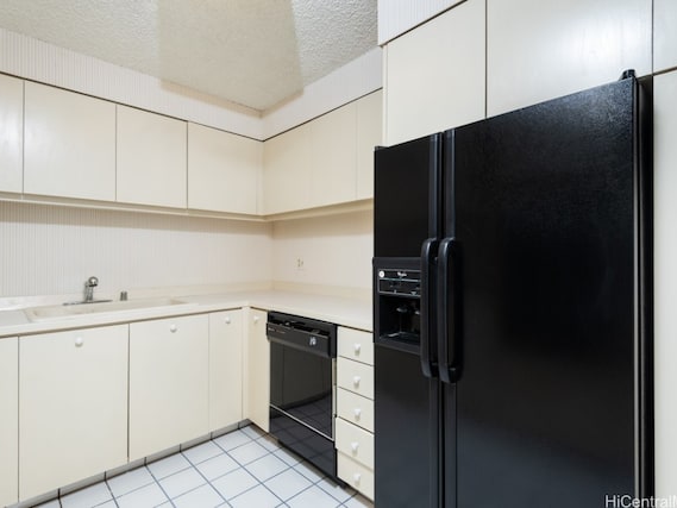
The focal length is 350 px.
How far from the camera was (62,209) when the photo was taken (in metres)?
2.10

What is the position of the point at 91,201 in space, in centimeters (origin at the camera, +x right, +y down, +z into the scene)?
(-149, -31, 202)

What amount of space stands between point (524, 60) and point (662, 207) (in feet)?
1.95

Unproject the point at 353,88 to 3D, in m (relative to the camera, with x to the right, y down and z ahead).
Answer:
(0.09, -1.00, 2.12)

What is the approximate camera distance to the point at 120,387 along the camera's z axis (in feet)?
5.89

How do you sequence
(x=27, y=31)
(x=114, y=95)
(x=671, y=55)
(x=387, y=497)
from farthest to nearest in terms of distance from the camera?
(x=114, y=95)
(x=27, y=31)
(x=387, y=497)
(x=671, y=55)

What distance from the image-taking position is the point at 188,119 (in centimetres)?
239

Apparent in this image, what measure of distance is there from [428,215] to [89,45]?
2093 mm

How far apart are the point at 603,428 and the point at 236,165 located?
8.34 ft

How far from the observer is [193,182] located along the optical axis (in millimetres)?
2406

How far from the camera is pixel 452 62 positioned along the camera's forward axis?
1316 mm

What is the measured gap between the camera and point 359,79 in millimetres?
2083

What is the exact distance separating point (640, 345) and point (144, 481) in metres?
2.21

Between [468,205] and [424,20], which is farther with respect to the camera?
[424,20]

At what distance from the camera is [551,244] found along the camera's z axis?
0.90 meters

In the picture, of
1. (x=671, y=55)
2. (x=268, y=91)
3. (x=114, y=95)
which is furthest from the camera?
(x=268, y=91)

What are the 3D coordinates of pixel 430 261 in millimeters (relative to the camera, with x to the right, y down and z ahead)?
(279, 22, 1084)

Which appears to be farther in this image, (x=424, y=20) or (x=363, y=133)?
(x=363, y=133)

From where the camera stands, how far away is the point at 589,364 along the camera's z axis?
0.85 metres

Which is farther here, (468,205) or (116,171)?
(116,171)

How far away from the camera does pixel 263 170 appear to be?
2815 millimetres

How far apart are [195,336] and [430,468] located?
1527mm

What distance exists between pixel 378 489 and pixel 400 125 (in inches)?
56.9
